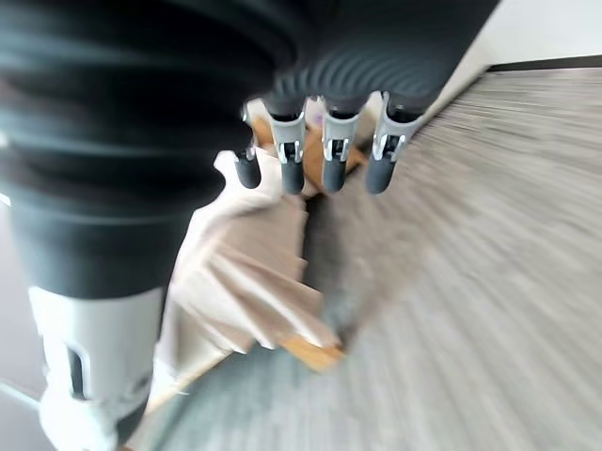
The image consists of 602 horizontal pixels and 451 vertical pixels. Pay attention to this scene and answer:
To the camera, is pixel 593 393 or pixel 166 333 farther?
pixel 166 333

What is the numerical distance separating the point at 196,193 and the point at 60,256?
1.19 inches

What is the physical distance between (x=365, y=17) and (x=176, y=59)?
0.042m

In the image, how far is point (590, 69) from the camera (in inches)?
38.51

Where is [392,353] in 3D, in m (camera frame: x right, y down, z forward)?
(0.283, 0.305, 0.797)

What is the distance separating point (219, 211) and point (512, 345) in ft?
3.016

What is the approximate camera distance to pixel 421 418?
63.9 centimetres

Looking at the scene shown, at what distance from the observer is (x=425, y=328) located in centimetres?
77.7

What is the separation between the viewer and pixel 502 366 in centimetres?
59.0

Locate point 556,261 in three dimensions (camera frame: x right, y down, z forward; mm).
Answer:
(589, 48, 649)

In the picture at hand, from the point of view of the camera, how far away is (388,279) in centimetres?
100.6

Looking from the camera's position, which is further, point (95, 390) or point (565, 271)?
point (565, 271)

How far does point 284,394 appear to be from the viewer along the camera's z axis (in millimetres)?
994

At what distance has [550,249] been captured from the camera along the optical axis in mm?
678

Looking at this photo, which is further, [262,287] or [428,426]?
[262,287]

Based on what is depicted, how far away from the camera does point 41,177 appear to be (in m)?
0.054

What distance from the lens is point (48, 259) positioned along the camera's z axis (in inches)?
2.43

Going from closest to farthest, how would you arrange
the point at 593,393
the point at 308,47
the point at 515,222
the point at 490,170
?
the point at 308,47, the point at 593,393, the point at 515,222, the point at 490,170

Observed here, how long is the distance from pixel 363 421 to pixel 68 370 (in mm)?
813

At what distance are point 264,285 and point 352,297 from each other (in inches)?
14.74

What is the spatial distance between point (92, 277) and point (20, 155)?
0.087ft

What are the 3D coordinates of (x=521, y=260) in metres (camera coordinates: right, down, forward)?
(0.560, 0.050, 0.711)

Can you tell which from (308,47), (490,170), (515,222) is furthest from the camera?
(490,170)
